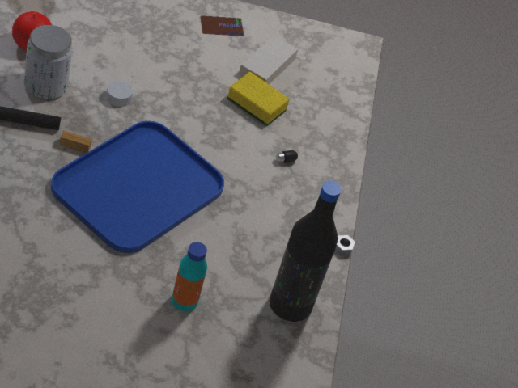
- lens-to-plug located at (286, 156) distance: 8.2 feet
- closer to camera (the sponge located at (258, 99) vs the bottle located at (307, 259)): the bottle
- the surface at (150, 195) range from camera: 7.8 feet
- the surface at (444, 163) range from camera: 11.9 feet
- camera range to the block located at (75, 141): 7.9 feet
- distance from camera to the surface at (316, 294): 7.3 feet
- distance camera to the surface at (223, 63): 8.7 feet
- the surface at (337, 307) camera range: 7.6 feet
